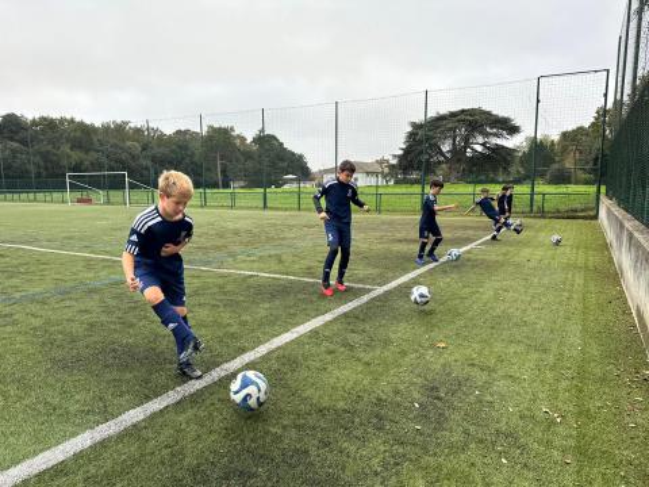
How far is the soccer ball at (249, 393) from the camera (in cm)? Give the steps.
Opposite edges: (249, 370), (249, 411)
Real size ~ 26.4 cm
Size in pixels = 411 - 370 = 41 px
Focal length ~ 450 px
Depth = focal length * real size / size in pixels = 450 * 26.4 / 41 = 289.8 cm
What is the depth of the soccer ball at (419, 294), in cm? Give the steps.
Opposite edges: (410, 295), (431, 295)
Real size ~ 24.9 cm
Size in pixels = 431 - 410 = 21 px
Depth = focal length * real size / size in pixels = 450 * 24.9 / 21 = 533.6 cm
